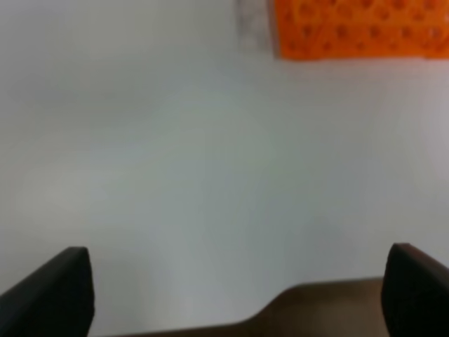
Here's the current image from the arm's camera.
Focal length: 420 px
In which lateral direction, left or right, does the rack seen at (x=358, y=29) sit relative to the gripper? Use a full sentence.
Relative to the gripper, the rack seen at (x=358, y=29) is on the right.
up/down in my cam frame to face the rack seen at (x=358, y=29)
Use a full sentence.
In the camera picture, the vertical way to aim at the rack seen at (x=358, y=29) is up.
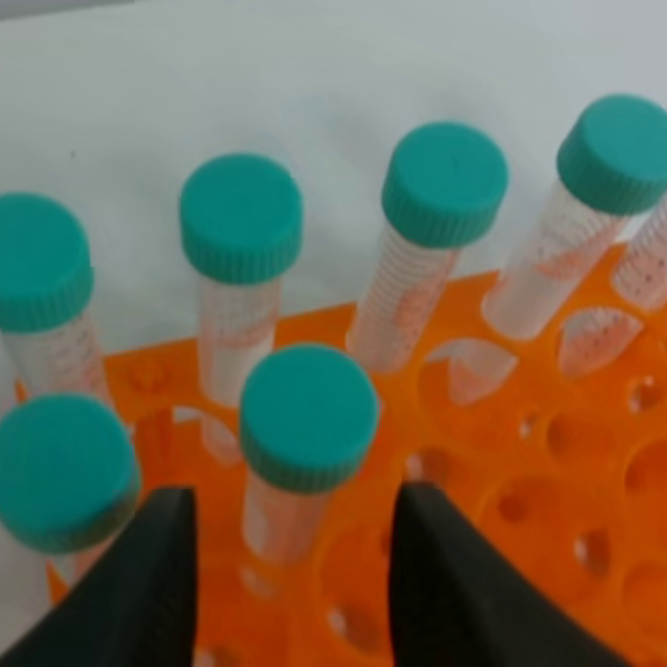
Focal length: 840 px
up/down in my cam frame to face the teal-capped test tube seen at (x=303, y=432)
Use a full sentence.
In the camera picture, the vertical way to aim at the teal-capped test tube seen at (x=303, y=432) is up.
